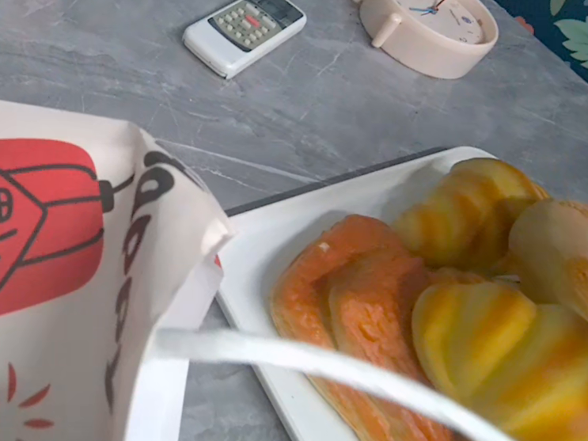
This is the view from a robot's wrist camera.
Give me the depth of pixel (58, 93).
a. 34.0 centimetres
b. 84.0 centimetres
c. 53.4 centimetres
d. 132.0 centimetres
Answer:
a
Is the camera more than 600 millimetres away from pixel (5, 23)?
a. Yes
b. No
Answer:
b
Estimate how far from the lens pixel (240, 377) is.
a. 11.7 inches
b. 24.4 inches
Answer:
a
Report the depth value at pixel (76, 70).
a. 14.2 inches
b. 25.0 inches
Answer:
a
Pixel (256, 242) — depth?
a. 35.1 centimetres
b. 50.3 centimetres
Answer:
a
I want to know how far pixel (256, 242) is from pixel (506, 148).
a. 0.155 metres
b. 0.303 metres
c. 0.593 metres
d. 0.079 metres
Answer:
b
